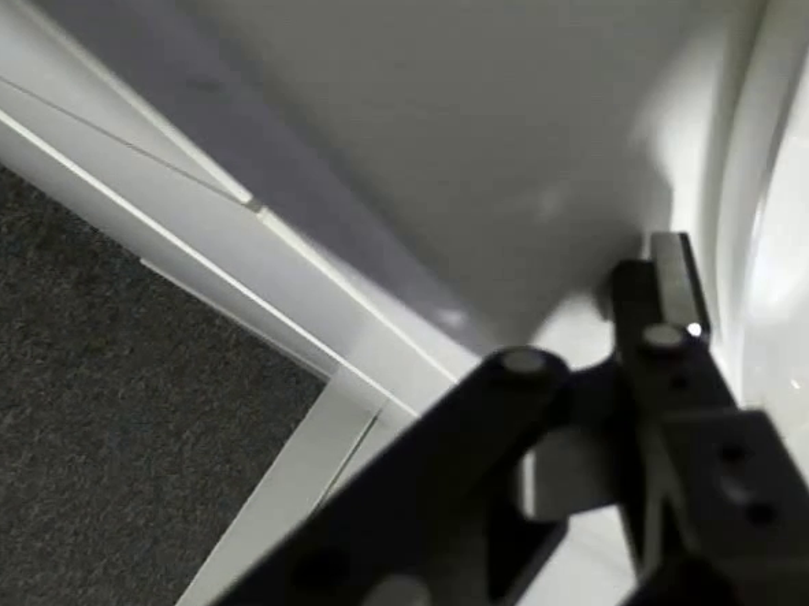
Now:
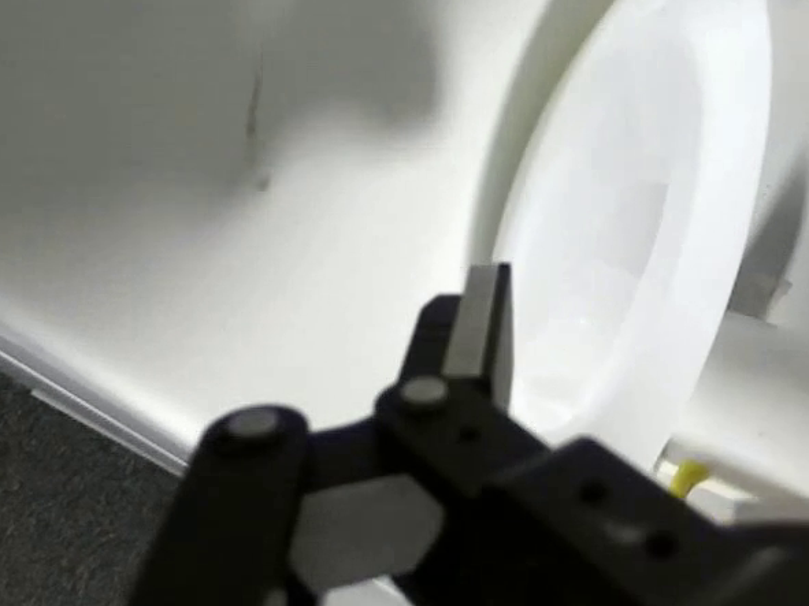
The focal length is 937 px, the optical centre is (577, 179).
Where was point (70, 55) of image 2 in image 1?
out of view
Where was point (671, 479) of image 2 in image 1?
out of view
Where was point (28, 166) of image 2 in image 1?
out of view
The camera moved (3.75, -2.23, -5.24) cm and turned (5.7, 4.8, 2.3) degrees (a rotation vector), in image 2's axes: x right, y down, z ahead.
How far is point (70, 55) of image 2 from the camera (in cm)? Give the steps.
Match in image 1: out of view, so can't triangulate
Depth: about 12.3 cm
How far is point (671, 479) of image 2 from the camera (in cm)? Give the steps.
Match in image 1: out of view, so can't triangulate
Depth: about 40.8 cm
